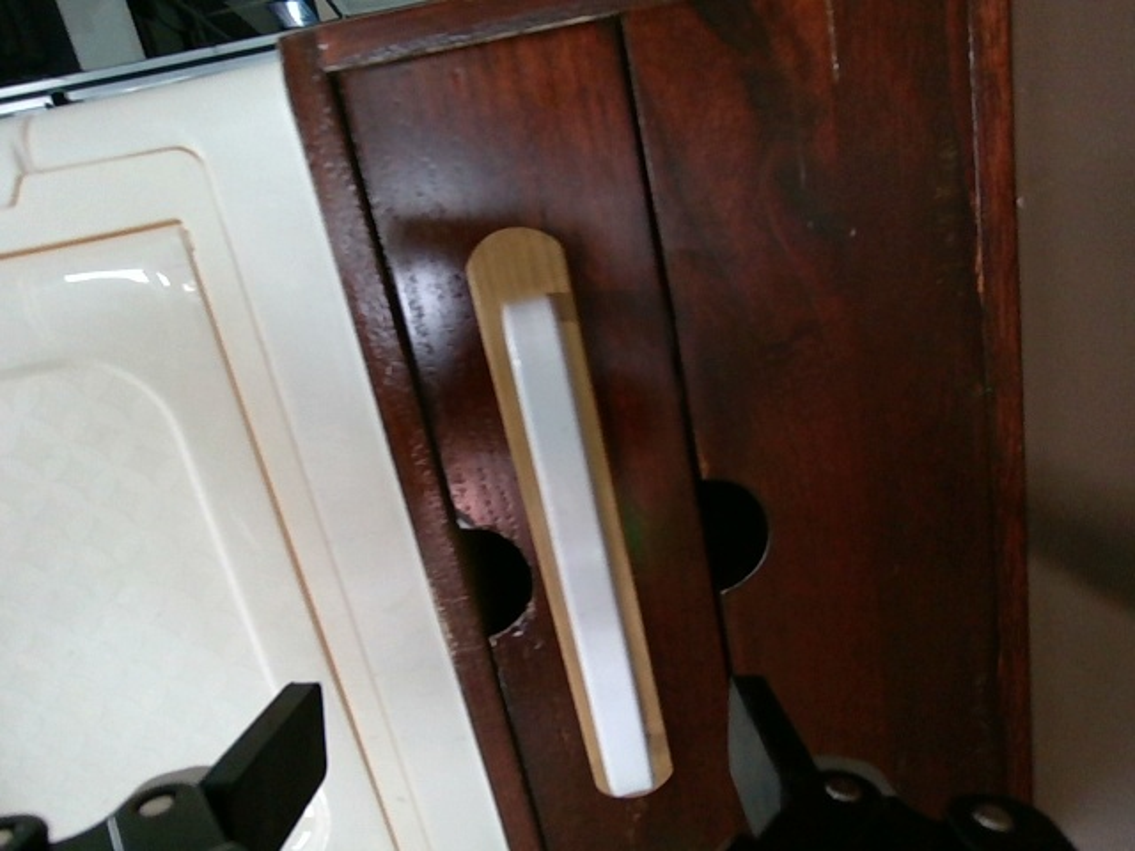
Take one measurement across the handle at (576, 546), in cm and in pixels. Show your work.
Real size ≈ 18.3 cm
Edges: (507, 228), (631, 797)
Apparent size = √((631 − 507)² + (797 − 228)²) = 582 px
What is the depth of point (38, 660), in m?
0.229
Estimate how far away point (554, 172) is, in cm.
19.8
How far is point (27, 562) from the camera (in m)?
0.220
